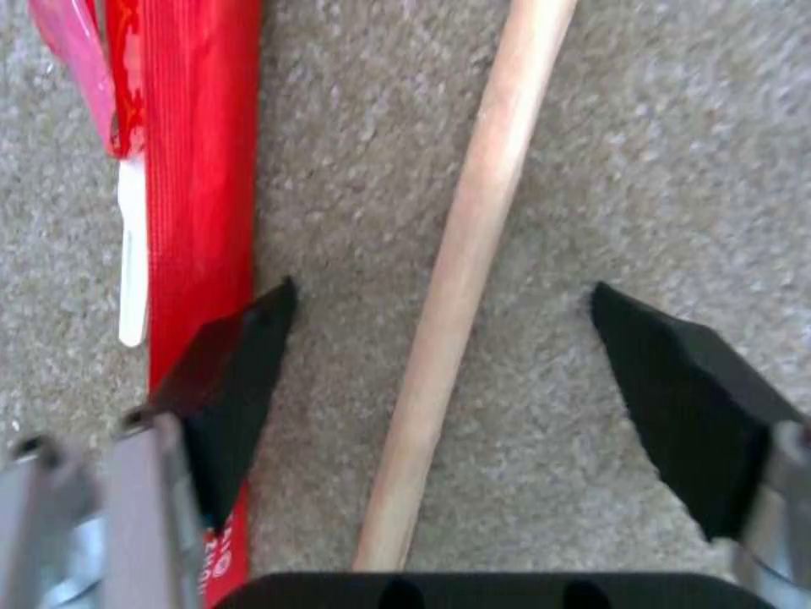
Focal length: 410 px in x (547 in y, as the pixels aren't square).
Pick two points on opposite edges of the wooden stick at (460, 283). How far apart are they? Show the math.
True size ≈ 1.5 cm
Edges: (432, 275), (482, 290)
Apparent size = sqrt((482 - 432)^2 + (290 - 275)^2) = 52 px
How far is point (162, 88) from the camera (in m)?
0.10
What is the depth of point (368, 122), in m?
0.12
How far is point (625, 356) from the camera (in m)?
0.11
